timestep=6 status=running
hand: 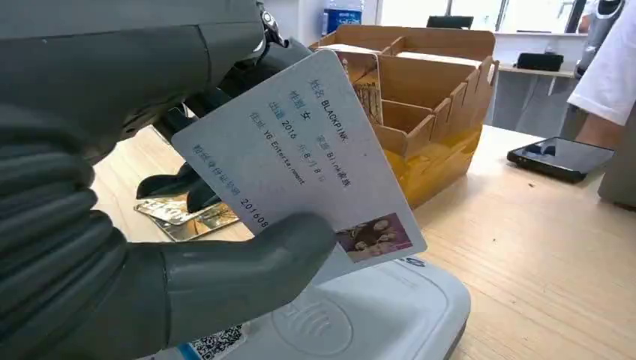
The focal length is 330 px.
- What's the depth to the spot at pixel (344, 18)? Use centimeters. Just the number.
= 54.0
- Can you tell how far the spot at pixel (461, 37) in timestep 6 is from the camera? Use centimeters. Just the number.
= 33.6
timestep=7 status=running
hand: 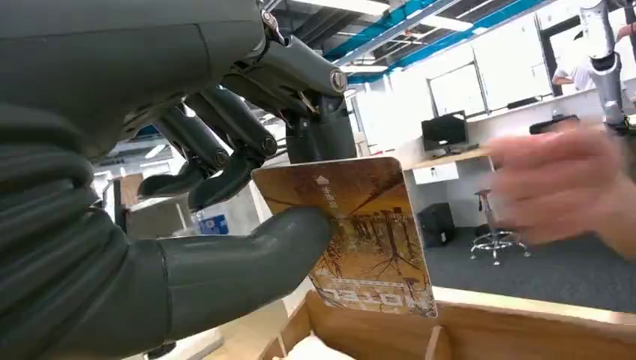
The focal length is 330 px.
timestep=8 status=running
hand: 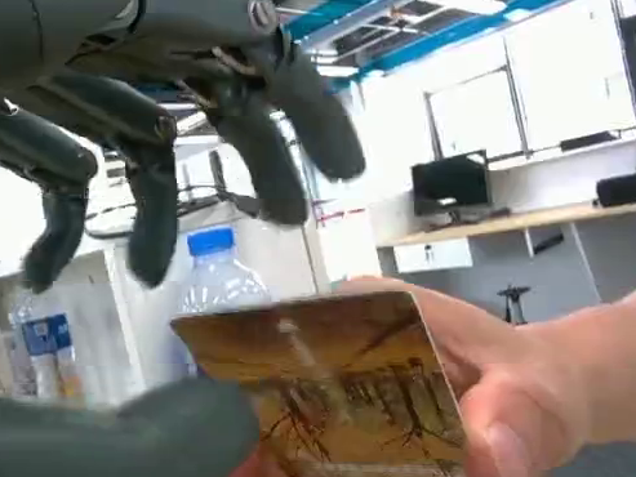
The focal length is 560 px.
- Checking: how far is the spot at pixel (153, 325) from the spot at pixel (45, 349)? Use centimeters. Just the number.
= 45.5
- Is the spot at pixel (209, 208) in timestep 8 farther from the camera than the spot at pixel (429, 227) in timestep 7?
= Nope.
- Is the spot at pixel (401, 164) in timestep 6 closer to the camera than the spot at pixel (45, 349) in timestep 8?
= Yep.
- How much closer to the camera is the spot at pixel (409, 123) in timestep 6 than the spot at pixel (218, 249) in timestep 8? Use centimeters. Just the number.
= 8.6
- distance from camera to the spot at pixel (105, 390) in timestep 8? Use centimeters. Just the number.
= 78.9
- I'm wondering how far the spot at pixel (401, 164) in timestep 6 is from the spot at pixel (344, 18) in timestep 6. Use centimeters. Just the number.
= 38.8
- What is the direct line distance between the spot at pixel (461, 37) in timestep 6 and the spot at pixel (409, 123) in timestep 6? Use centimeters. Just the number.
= 13.7
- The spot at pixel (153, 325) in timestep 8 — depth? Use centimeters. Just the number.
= 37.5
